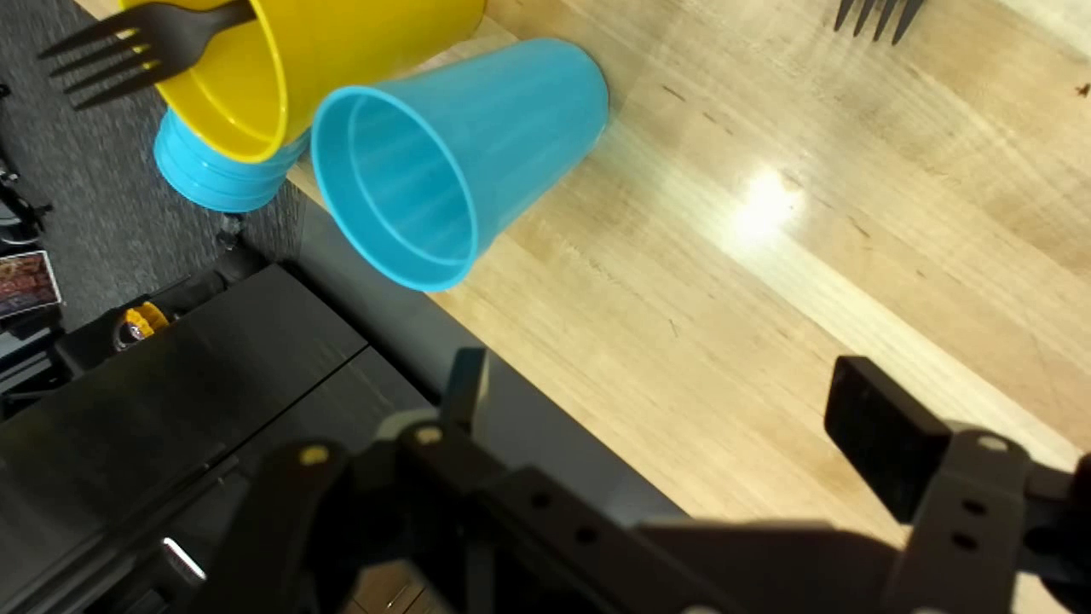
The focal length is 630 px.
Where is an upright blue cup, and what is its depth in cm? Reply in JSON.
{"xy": [520, 127], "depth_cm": 21.8}
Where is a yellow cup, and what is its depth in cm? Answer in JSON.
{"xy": [376, 43], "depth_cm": 23.6}
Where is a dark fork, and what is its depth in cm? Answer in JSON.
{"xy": [161, 48], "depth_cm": 23.5}
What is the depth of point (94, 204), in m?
3.252
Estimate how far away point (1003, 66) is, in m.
0.200
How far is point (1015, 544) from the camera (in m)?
0.084
